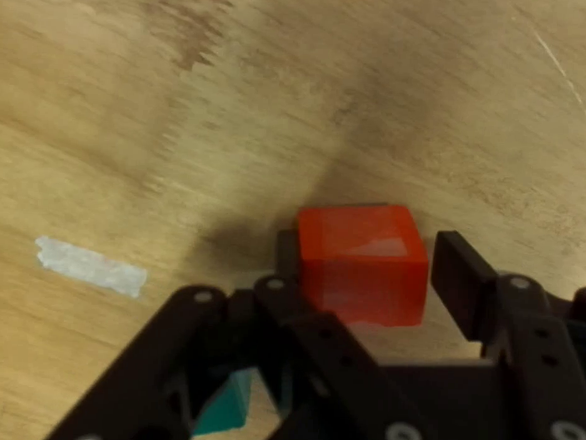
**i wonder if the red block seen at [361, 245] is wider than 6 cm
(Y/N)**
N.

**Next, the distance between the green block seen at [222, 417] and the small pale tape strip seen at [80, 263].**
7.7 cm.

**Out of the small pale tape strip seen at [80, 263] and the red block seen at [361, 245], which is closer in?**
The red block.

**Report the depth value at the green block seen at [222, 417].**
15.2 cm.

